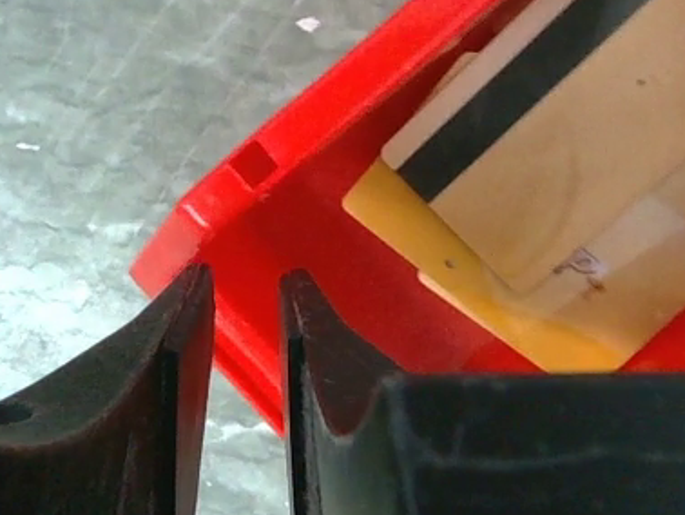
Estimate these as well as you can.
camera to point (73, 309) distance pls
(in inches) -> Maybe 8.8 in.
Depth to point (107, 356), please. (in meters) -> Around 0.093 m.
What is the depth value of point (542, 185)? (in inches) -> Maybe 7.3 in.
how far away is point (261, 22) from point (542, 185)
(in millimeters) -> Best guess: 89 mm.
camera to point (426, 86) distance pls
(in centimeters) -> Roughly 19.9 cm.
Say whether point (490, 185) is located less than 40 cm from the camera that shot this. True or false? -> True
